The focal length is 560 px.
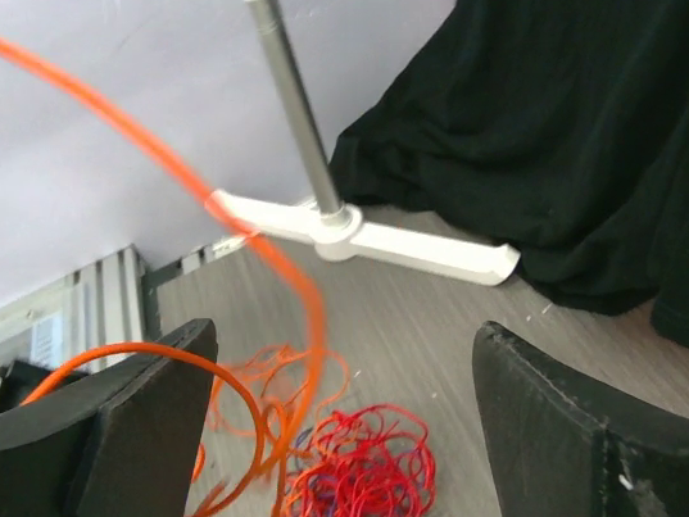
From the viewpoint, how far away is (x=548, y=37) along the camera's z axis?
385 mm

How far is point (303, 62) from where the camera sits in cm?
61.3

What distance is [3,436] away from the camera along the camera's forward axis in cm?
7.1

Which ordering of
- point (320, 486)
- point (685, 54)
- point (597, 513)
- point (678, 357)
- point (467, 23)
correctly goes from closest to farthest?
point (597, 513), point (685, 54), point (320, 486), point (678, 357), point (467, 23)

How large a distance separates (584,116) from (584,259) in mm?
102

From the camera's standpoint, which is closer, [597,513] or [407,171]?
[597,513]

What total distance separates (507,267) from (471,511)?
0.645 ft

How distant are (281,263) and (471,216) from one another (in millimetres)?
202

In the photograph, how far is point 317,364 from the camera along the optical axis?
1.598ft

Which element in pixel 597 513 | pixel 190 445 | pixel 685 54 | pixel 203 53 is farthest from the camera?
pixel 203 53

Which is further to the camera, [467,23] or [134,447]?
[467,23]

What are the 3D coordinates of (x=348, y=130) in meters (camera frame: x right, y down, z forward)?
(0.005, -0.152, 0.662)

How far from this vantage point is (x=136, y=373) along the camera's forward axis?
10.2 centimetres

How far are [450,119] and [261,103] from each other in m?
0.21

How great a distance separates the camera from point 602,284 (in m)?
0.35

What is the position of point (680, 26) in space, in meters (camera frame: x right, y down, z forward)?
(0.141, -0.097, 0.229)

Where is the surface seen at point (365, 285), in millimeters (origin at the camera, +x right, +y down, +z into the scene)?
(20, 26, 534)

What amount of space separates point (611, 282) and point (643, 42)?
0.482 feet

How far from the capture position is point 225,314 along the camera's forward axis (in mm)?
564

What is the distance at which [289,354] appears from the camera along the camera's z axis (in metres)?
0.51

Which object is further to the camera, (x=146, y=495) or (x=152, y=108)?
(x=152, y=108)

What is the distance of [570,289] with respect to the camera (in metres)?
0.41

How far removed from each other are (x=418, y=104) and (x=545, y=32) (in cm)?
23.8
